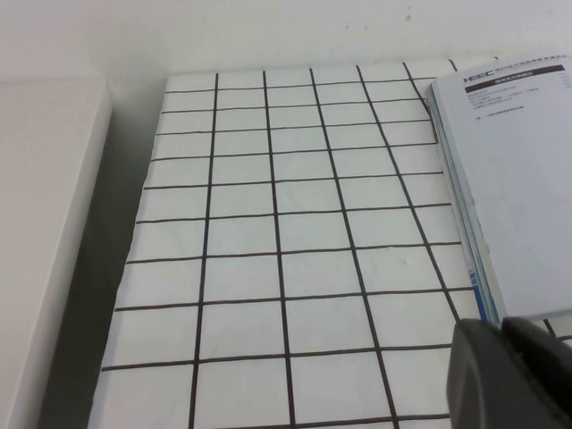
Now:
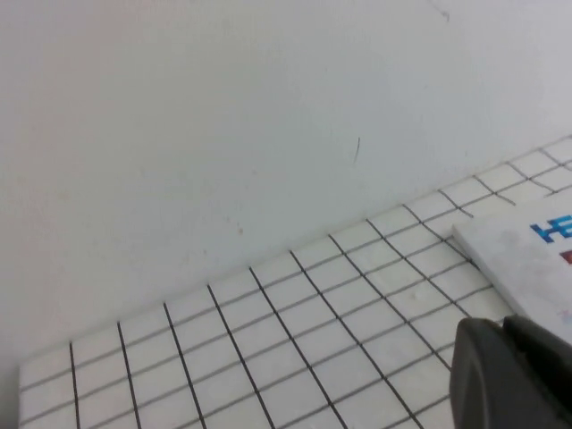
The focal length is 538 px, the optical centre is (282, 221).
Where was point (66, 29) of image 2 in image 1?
out of view
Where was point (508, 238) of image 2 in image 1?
out of view
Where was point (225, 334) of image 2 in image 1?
[364, 103]
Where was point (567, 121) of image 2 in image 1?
out of view
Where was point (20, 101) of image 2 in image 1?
out of view
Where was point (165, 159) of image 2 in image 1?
out of view
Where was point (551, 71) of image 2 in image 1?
out of view
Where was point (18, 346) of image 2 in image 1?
[173, 54]
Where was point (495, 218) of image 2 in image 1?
out of view
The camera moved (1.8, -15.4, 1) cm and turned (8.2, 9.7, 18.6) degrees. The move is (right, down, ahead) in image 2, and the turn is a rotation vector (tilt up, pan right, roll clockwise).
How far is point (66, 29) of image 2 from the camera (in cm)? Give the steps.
Same point in image 1: out of view, so can't triangulate
Estimated depth ≈ 39.3 cm
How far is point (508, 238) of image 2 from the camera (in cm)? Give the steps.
Same point in image 1: out of view, so can't triangulate
Estimated depth ≈ 55.4 cm
